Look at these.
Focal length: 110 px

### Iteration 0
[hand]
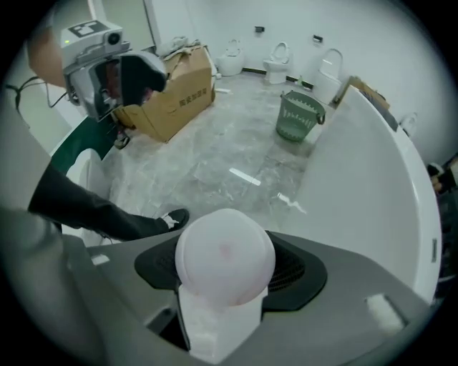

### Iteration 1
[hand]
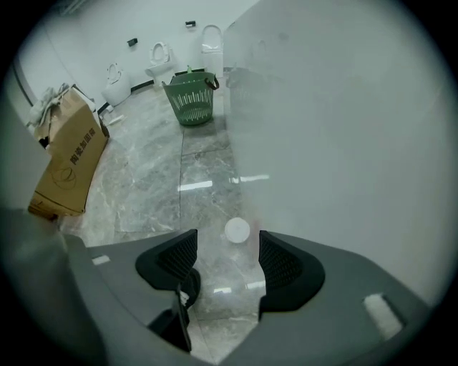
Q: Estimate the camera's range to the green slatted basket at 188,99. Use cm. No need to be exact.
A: 53 centimeters from the camera.
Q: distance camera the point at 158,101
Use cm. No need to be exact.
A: Roughly 99 centimeters.
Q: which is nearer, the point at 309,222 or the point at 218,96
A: Going with the point at 309,222.
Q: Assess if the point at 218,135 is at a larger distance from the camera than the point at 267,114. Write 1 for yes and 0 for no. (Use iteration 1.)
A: 1
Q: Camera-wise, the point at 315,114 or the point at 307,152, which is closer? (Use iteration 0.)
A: I'd say the point at 315,114.
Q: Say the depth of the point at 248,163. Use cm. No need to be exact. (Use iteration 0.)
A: The camera is 71 centimeters from the point at 248,163.
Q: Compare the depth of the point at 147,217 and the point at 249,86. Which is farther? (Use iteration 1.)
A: It's the point at 147,217.
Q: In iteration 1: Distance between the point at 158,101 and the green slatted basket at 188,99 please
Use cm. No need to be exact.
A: Around 90 centimeters, point to point.
